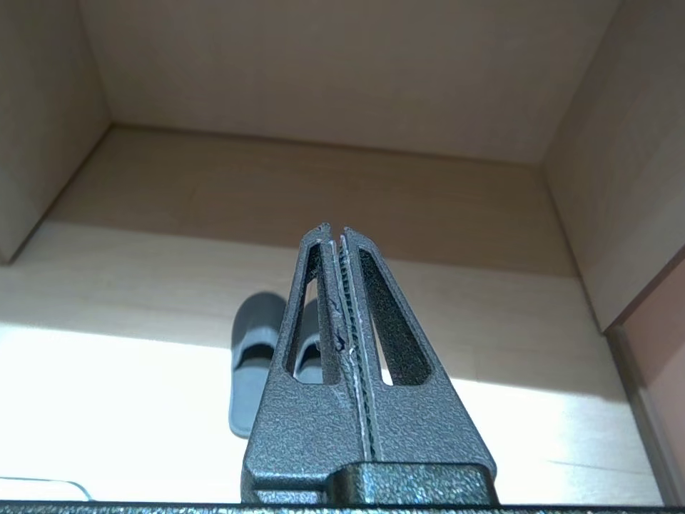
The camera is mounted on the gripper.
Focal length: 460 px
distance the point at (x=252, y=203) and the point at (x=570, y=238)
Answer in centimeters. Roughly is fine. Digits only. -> 71
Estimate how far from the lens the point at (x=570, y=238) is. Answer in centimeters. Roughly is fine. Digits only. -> 105
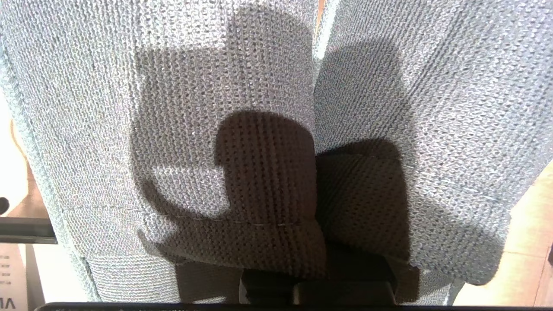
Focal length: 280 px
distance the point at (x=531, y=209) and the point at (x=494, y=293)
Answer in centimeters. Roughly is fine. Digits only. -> 18
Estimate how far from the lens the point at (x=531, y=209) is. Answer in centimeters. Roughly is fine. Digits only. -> 53
